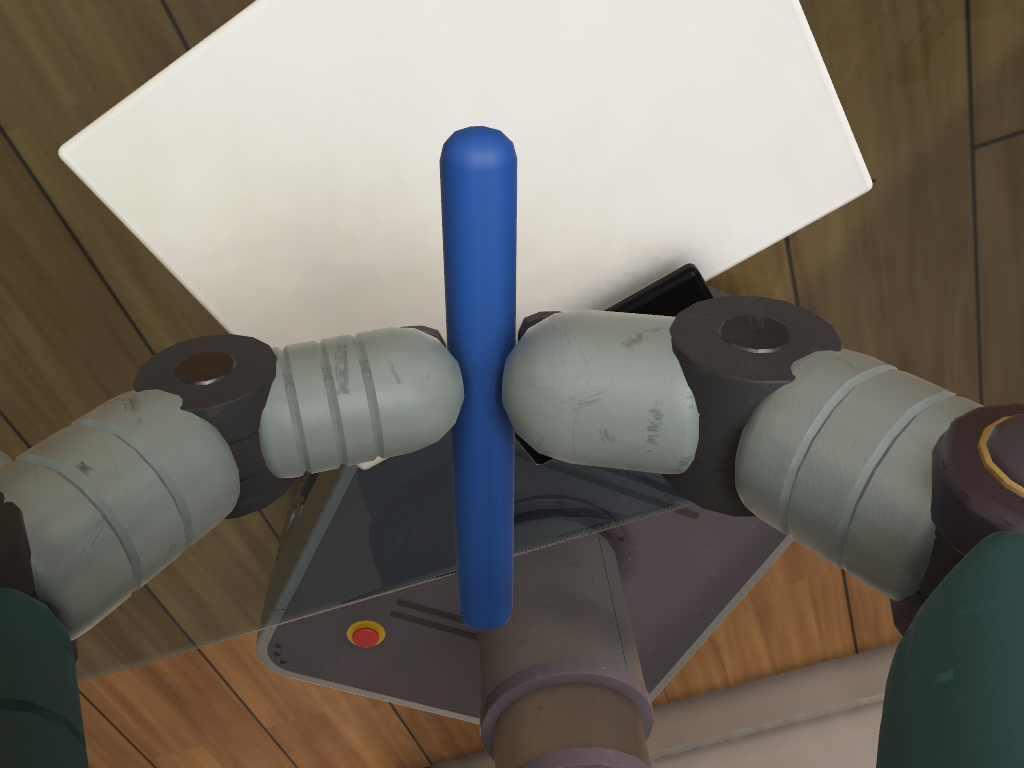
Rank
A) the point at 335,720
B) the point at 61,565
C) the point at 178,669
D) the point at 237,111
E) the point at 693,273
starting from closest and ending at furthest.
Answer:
the point at 61,565 → the point at 237,111 → the point at 693,273 → the point at 178,669 → the point at 335,720

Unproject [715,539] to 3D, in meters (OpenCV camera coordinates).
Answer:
(0.243, 0.186, 1.064)

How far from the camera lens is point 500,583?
8.47 inches

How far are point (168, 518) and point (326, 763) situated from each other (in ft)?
5.761

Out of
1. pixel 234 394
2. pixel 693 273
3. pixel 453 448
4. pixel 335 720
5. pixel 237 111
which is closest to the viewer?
pixel 234 394

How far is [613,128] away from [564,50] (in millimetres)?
30

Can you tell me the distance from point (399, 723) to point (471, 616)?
157.1 centimetres

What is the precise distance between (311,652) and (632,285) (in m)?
0.936

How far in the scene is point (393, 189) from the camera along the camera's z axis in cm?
29.4

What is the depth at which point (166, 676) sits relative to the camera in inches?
61.03

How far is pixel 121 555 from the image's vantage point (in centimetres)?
13.9

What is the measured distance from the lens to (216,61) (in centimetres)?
26.8

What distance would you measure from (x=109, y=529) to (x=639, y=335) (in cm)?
9.6

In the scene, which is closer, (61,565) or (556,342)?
(61,565)

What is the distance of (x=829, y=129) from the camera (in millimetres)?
293

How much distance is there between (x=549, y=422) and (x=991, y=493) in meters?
0.074

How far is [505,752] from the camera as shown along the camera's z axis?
812 millimetres

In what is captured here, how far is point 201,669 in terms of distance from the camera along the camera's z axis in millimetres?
1546

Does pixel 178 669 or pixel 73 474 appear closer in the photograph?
pixel 73 474

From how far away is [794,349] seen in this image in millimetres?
159

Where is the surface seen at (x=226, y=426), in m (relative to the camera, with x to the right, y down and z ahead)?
(-0.050, 0.007, 0.157)

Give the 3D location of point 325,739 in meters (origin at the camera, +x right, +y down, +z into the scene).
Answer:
(-0.352, 0.671, 1.680)
